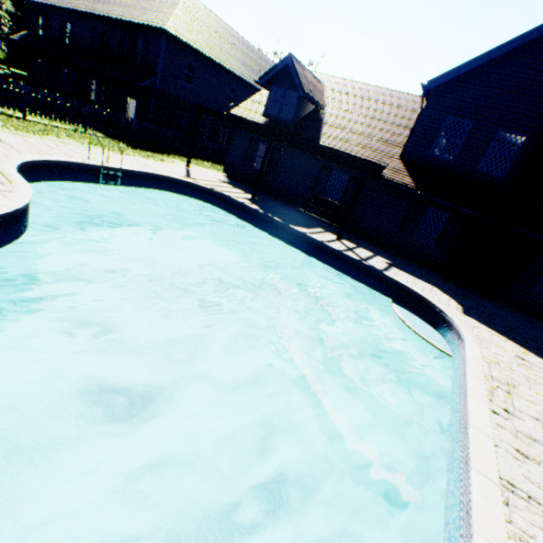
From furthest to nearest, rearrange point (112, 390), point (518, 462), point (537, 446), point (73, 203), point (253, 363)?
point (73, 203), point (253, 363), point (112, 390), point (537, 446), point (518, 462)

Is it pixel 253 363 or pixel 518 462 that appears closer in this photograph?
pixel 518 462

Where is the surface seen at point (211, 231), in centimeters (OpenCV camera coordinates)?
(-277, -183, 1379)

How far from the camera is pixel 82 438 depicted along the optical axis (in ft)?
15.5

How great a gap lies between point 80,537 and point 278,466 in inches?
119

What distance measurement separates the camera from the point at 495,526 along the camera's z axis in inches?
109

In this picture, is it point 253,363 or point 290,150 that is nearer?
point 253,363

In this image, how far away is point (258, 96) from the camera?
18.8 metres

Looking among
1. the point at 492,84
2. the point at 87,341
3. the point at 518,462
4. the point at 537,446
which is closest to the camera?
the point at 518,462

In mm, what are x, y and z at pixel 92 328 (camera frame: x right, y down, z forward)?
(-4178, 1337, 6938)

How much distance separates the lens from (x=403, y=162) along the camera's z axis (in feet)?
43.9

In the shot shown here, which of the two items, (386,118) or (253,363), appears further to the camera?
(386,118)

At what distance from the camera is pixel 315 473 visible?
17.8 ft

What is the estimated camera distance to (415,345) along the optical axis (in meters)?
8.00

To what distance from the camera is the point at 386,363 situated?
24.3 feet

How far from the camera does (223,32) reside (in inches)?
1075

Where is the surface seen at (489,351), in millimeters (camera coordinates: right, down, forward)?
(5160, 1898, 6825)

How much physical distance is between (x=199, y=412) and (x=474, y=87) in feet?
49.9

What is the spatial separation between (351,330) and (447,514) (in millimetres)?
5134

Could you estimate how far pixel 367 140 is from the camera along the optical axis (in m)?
15.1

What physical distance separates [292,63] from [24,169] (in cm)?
1313

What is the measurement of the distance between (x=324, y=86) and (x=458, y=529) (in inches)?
845

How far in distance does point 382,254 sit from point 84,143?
14.0 meters
